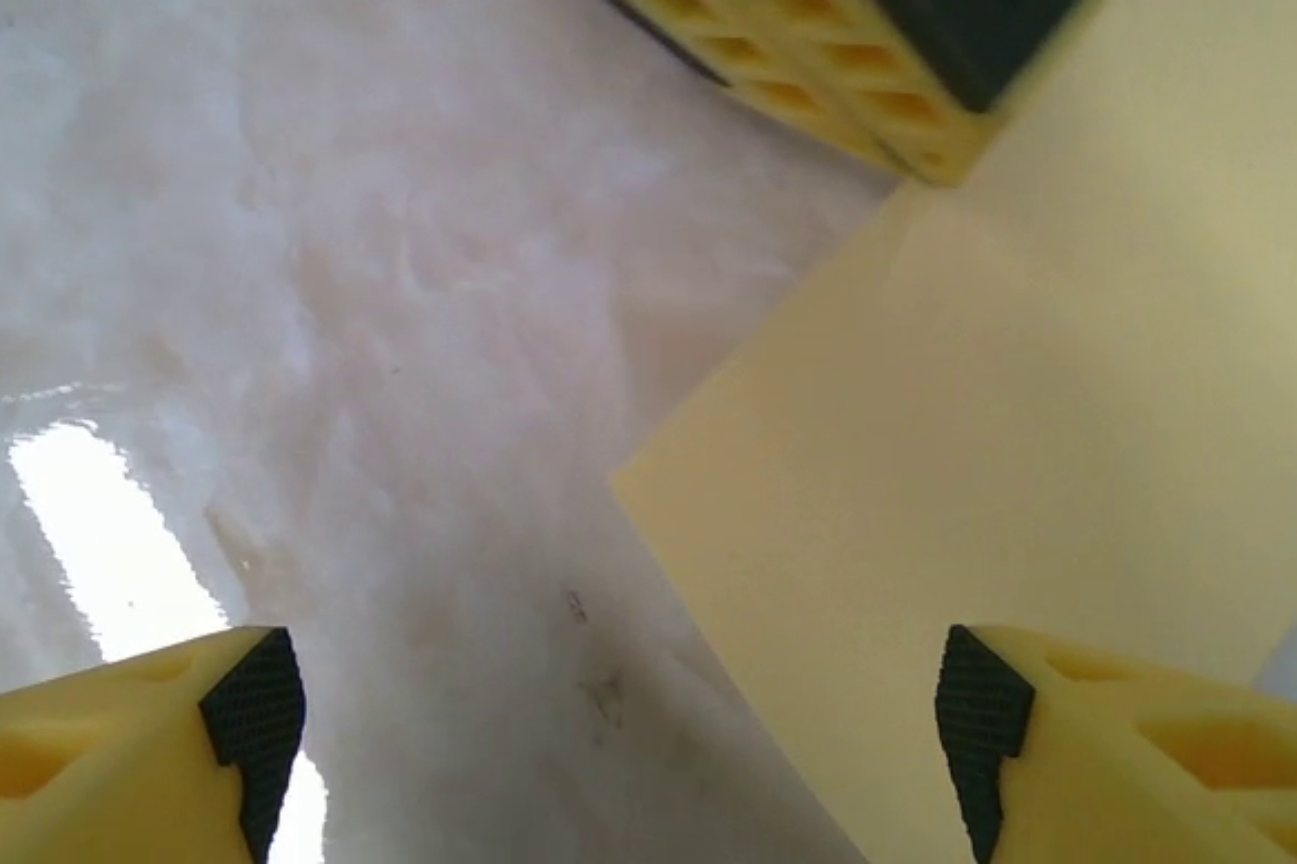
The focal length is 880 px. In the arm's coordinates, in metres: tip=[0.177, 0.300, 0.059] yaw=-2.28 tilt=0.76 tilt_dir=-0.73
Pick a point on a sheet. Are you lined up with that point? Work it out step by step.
Sheet: pixel (1018, 465)
Going straight down, the gripper lands at: (612, 654)
Gap right in the image ~ 0.071 m
Gap up in the image ~ 0.031 m
Image right, in the arm's axes = (cos(yaw), sin(yaw)) = (cos(-2.28), sin(-2.28)) = (-0.651, -0.759)
Image up, in the arm's axes = (-sin(yaw), cos(yaw)) = (0.759, -0.651)
Move = gap right * image right + gap up * image up = 0.071 * (-0.651, -0.759) + 0.031 * (0.759, -0.651) = (-0.023, -0.074) m
Target = tip + move = (0.177, 0.300) + (-0.023, -0.074) = (0.154, 0.226) m
Length of the move = sqrt((-0.023)**2 + (-0.074)**2) = 0.077 m
Lined up (within 0.02 m)? 0.077 >= 0.02, so no
